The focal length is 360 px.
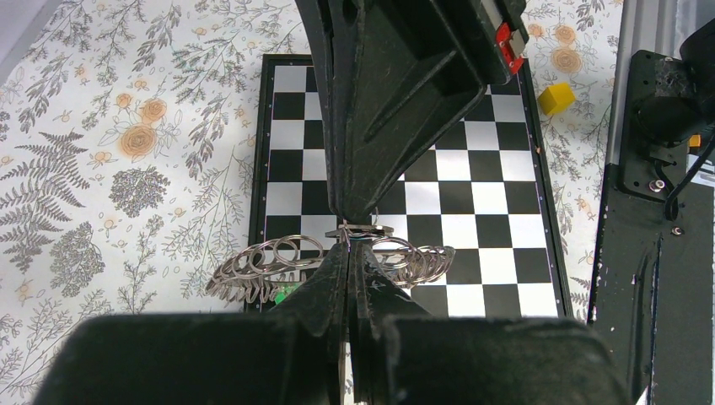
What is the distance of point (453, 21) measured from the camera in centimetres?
12.9

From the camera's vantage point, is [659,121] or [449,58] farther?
[659,121]

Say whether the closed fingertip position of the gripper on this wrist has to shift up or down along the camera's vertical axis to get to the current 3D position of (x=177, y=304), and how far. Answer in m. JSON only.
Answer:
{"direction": "down", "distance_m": 0.078}

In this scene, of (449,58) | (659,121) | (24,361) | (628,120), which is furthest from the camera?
(628,120)

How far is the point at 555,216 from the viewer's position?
0.375 m

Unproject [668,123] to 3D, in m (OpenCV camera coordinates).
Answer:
(0.338, -0.091, 0.392)

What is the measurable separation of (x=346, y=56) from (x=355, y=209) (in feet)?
0.193

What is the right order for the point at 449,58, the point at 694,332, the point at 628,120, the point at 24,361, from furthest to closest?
1. the point at 628,120
2. the point at 694,332
3. the point at 24,361
4. the point at 449,58

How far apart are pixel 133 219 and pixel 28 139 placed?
161 millimetres

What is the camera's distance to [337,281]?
99 mm

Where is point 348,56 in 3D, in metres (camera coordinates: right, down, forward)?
(-0.004, -0.052, 0.126)

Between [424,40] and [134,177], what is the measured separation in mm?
375

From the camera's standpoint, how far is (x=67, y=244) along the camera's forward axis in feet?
1.215

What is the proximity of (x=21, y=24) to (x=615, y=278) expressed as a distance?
0.755m

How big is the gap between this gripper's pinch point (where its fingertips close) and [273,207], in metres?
0.236

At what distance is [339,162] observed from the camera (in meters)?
0.142

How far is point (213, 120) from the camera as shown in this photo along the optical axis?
0.417 m

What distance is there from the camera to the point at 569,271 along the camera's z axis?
0.382 metres

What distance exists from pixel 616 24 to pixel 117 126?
64.4 centimetres

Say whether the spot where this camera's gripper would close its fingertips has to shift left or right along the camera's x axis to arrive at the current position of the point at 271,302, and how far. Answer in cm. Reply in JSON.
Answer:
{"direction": "left", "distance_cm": 8.1}

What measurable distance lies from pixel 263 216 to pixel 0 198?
28.6 centimetres

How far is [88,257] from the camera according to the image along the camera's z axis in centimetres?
36.7

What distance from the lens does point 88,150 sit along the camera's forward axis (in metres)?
0.401

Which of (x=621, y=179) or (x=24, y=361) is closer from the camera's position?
(x=24, y=361)

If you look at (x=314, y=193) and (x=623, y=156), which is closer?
(x=314, y=193)

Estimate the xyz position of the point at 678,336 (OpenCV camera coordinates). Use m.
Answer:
(0.323, 0.131, 0.363)

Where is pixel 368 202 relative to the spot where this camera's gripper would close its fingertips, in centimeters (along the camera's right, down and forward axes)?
(0.6, -2.1, 0.3)
